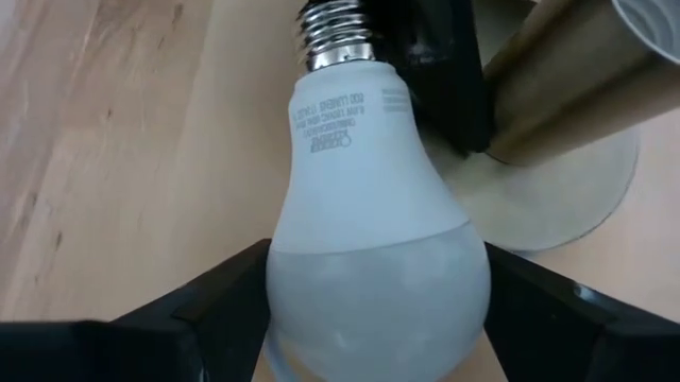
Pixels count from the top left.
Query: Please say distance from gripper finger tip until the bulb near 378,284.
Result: The fingertips are 2.8 cm from the bulb near 378,284.
